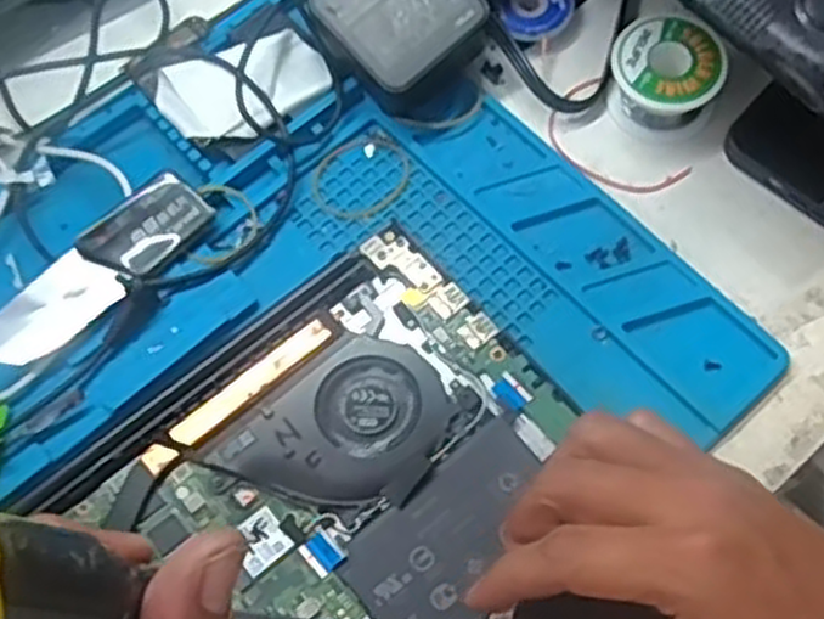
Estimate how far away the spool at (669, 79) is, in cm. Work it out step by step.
Opposite edges: (609, 67), (729, 67)
Actual size ≈ 5.7 cm
Apparent size = 729 - 609 = 120 px
Focal length ≈ 920 px
Distance from the camera = focal length · actual size / apparent size = 920 · 5.7 / 120 = 43.7 cm
